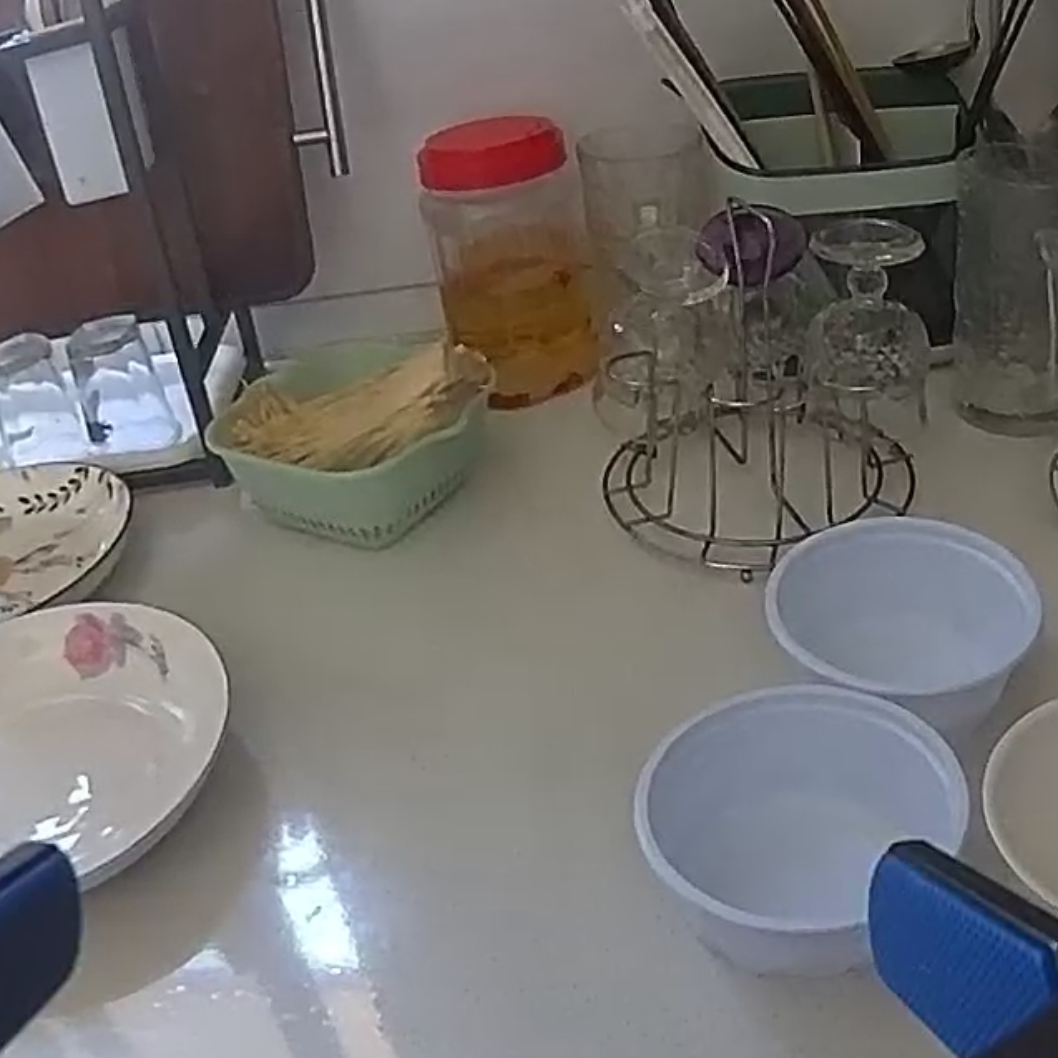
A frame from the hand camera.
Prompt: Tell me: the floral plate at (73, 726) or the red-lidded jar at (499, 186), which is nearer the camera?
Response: The floral plate

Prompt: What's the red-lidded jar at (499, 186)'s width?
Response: 9.2 cm

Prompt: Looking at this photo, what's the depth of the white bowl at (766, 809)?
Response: 44.7 cm

